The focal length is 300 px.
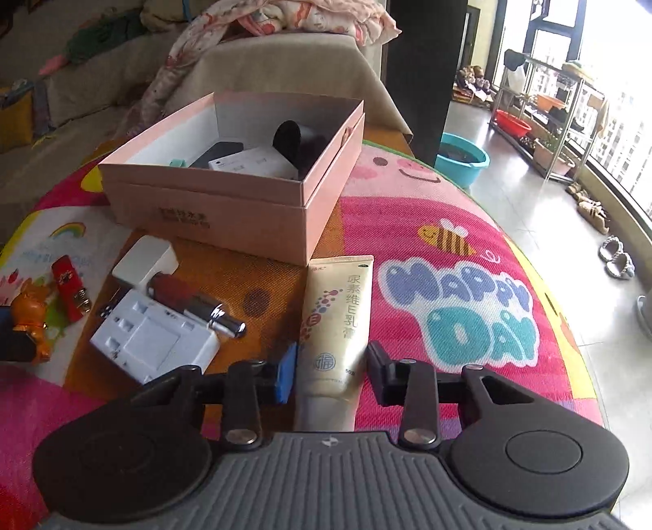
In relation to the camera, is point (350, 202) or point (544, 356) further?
point (350, 202)

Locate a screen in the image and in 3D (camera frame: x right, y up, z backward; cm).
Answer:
[151, 341], at (-10.3, -3.7, -15.1)

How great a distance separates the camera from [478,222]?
277 mm

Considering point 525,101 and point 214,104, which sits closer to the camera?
point 214,104

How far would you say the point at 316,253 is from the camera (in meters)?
0.23

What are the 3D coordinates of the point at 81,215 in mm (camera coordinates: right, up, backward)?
(-283, 69, -255)

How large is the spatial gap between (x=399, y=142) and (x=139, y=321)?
1.270 ft

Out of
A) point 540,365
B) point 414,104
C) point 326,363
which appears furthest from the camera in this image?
point 414,104

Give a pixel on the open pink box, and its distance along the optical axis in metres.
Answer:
(228, 204), 0.191 metres

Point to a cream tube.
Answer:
(336, 322)

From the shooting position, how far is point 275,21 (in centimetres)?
35.9

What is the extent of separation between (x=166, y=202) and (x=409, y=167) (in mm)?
259

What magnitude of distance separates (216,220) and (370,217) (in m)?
0.13

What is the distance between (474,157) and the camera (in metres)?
1.34

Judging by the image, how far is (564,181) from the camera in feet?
5.08

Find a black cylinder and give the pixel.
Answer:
(294, 141)

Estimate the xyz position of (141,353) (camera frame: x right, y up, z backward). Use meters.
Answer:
(-0.108, -0.044, -0.146)

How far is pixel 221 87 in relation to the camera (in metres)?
0.39

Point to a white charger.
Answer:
[145,261]

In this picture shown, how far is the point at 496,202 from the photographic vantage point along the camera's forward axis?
1332mm

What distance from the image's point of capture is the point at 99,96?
2.660 ft

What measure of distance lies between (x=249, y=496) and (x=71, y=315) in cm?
22.4
